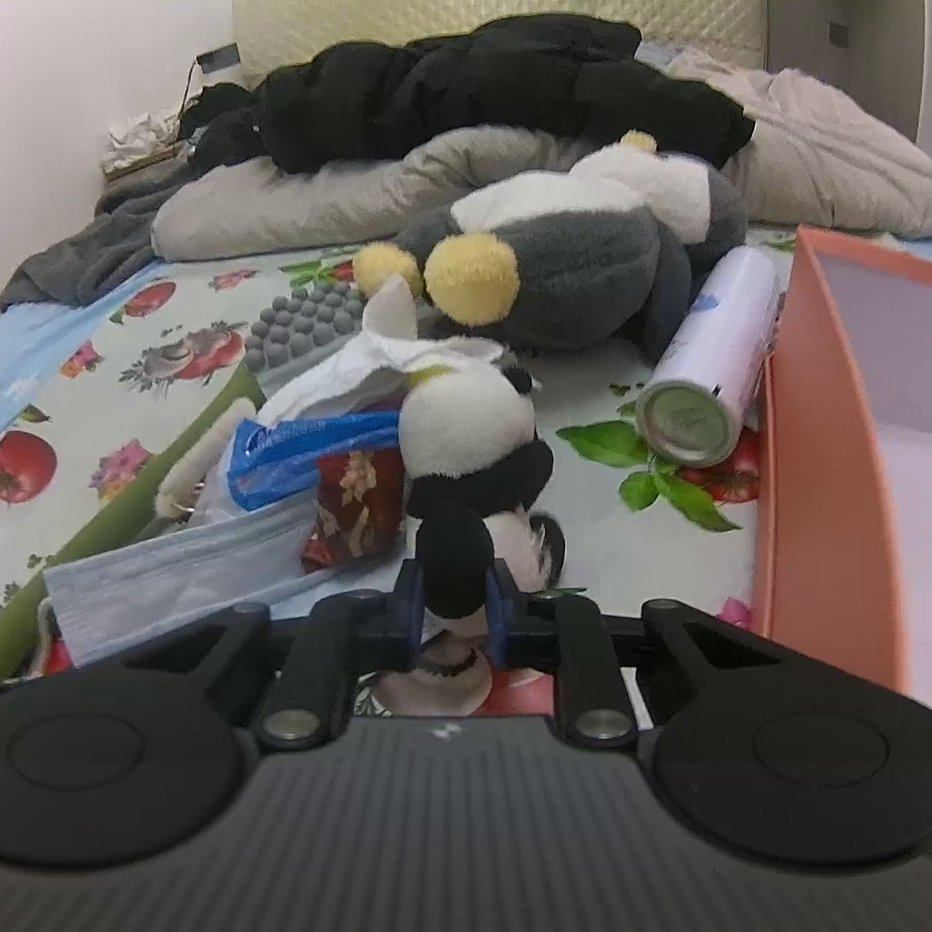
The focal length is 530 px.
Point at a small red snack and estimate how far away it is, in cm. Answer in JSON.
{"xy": [363, 483], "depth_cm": 21.8}
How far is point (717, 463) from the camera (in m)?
0.259
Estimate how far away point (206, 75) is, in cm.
148.7
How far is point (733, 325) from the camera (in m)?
0.272
